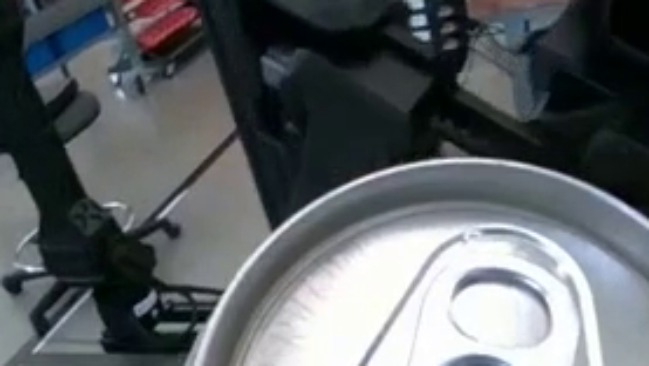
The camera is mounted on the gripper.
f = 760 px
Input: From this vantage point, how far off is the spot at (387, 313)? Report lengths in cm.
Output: 8.1
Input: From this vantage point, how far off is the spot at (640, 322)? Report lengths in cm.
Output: 8.1
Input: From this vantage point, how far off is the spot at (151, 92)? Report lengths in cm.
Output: 491.8
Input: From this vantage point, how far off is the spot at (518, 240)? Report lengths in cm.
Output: 8.4
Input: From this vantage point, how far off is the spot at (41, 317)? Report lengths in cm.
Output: 270.2
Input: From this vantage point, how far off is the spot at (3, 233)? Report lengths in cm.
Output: 350.4
